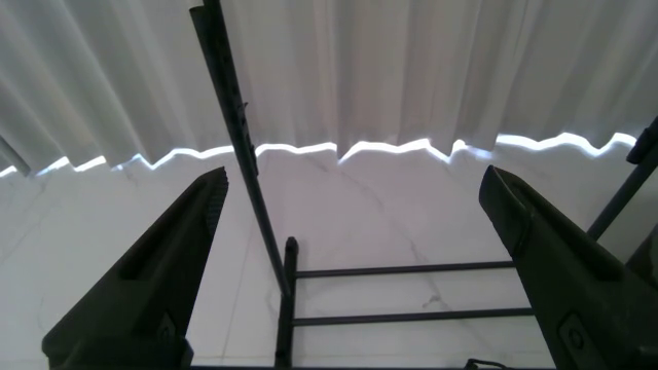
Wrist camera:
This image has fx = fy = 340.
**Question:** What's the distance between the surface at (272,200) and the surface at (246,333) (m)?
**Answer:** 0.491 metres.

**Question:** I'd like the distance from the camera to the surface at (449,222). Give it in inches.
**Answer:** 43.5 inches.

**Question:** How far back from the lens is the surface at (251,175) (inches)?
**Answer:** 19.5 inches.

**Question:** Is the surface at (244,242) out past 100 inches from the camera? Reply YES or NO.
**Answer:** NO.

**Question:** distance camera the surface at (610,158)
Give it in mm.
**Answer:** 1299 millimetres.

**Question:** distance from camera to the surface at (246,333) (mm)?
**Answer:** 871 millimetres.

